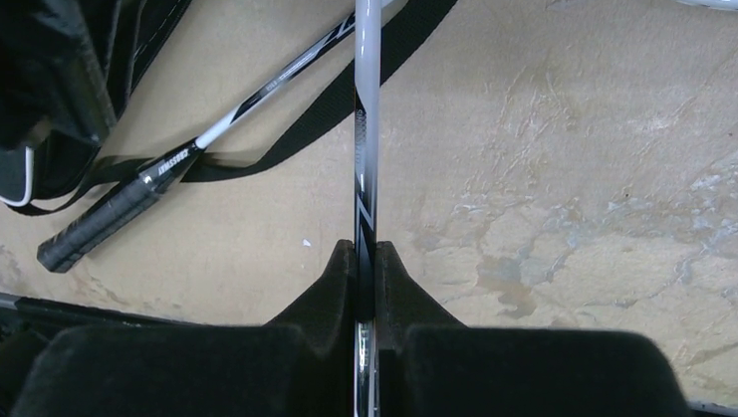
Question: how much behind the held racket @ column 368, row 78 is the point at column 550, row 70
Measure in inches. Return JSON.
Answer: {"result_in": 3.2}

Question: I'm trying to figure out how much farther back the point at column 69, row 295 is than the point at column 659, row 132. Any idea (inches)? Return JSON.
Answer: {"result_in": 9.3}

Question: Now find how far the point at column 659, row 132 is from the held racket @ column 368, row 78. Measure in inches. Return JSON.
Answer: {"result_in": 5.9}

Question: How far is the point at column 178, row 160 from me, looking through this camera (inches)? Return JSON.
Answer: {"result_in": 10.2}

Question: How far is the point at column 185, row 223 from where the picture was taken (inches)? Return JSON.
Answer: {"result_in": 12.3}

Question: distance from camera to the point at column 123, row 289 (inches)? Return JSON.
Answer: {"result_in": 15.1}

